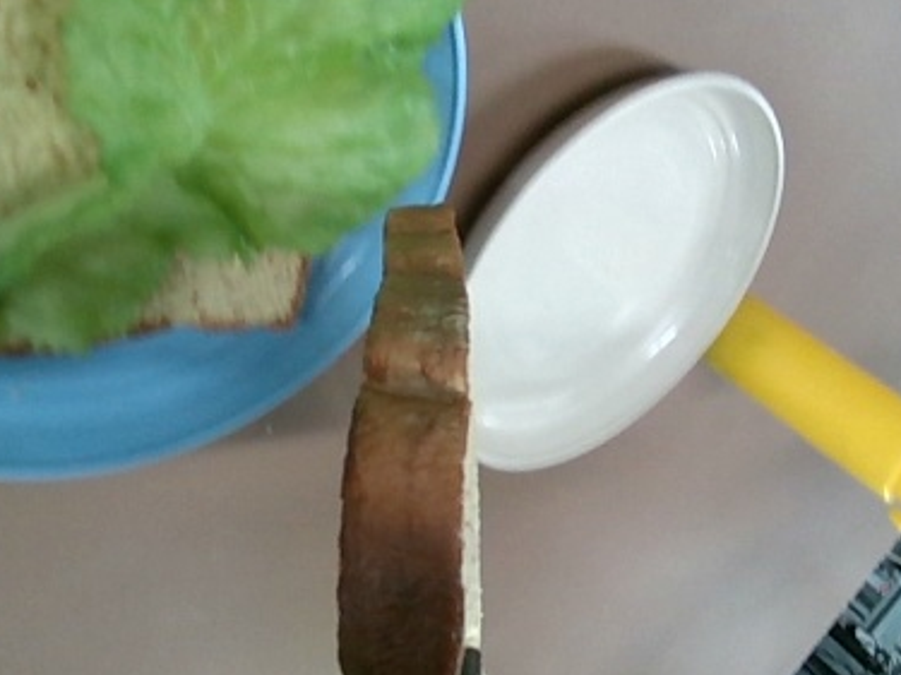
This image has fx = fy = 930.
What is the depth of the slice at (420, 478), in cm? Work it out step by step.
True span ~ 1.8 cm
Opposite edges: (344, 478), (474, 478)
Span in pixels = 474 - 344 = 130 px
Distance = focal length * true span / span in pixels = 930 * 1.8 / 130 = 12.9 cm
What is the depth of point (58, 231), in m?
0.233
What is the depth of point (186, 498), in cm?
35.4
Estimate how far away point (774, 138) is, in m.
0.419
